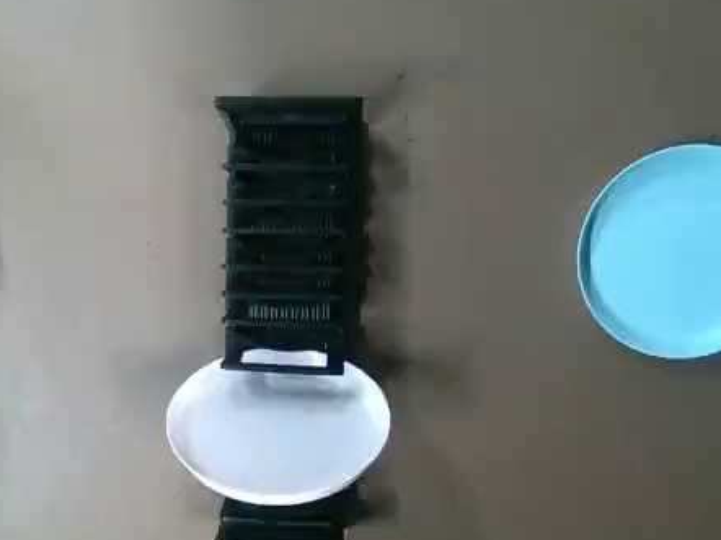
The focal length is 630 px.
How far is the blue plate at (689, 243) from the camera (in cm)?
54.8
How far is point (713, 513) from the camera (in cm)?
59.4
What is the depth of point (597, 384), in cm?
58.5
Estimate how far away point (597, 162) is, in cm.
55.6
